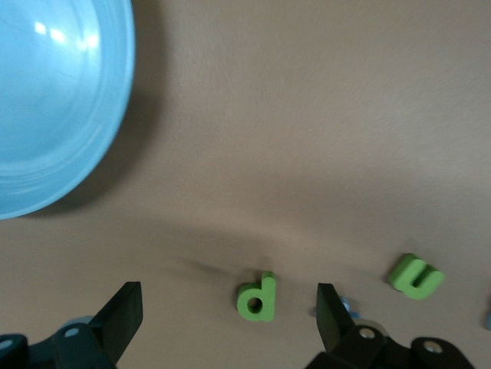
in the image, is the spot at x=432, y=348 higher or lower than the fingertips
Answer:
Lower.
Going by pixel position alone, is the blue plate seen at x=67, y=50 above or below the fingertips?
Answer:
Above.
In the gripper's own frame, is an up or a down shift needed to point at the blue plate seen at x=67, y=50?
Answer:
Up.
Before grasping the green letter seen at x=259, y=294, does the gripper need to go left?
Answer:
No.
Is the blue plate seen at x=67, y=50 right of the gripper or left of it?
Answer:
Left.
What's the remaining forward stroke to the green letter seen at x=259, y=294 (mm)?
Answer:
About 25 mm.
